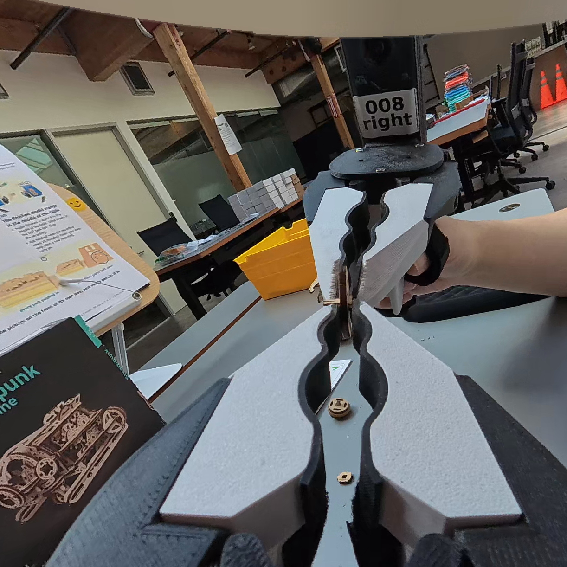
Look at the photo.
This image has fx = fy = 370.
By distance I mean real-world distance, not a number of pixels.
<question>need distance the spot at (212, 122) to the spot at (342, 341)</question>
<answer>197.9 inches.</answer>
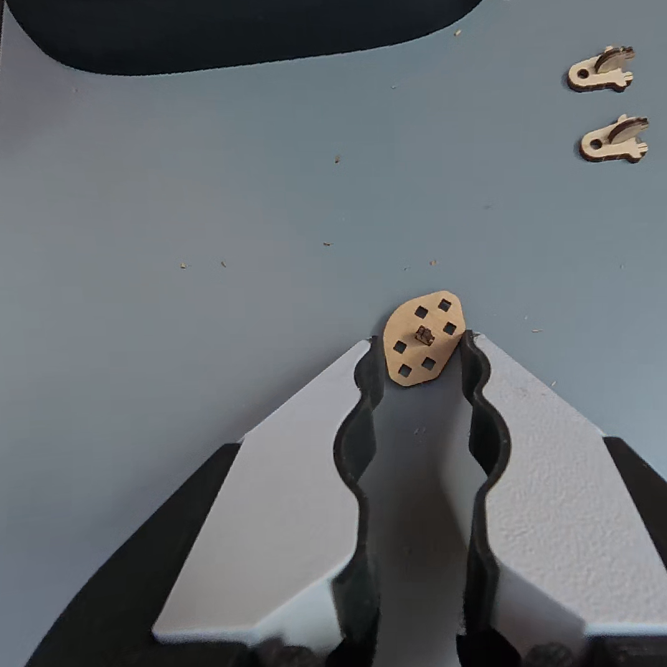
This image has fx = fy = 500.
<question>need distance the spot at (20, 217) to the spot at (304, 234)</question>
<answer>4.0 inches.</answer>
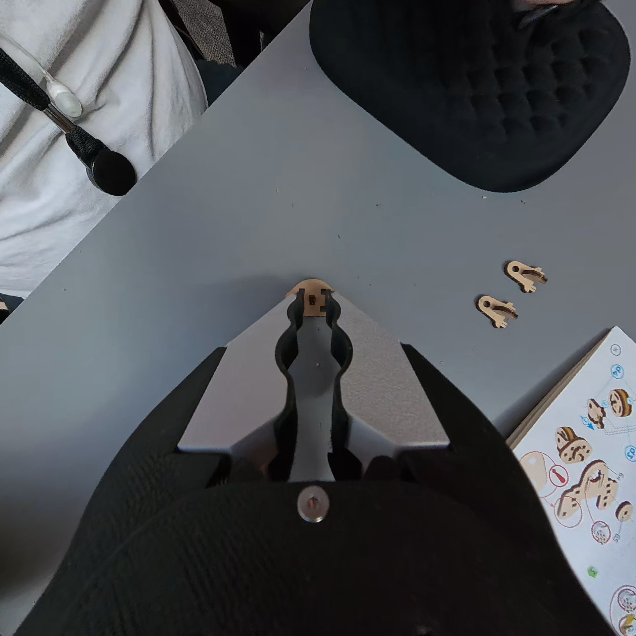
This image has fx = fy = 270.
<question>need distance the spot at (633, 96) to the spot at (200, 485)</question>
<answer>11.9 inches.</answer>
